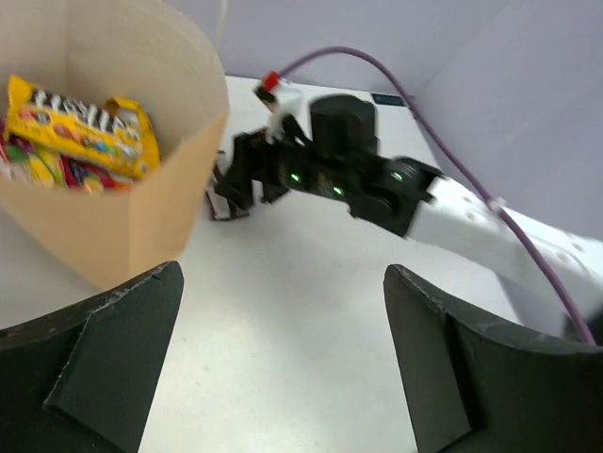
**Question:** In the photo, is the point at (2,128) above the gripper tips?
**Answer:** Yes

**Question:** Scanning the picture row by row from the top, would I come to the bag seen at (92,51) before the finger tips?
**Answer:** Yes

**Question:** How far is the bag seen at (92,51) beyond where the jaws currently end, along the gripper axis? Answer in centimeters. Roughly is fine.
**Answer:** 28 centimeters

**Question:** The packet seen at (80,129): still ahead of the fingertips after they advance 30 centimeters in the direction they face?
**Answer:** No

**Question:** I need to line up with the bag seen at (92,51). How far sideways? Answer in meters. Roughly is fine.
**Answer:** Left by 0.20 meters

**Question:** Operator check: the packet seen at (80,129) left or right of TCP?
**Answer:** Left

